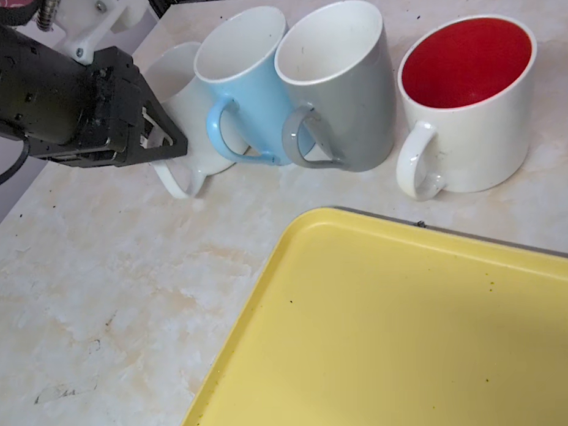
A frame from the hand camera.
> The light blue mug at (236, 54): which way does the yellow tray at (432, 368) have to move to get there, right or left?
left
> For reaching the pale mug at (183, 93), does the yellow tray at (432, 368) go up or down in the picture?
up
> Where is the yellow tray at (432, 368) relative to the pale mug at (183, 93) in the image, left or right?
right
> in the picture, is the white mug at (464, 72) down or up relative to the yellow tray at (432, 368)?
up
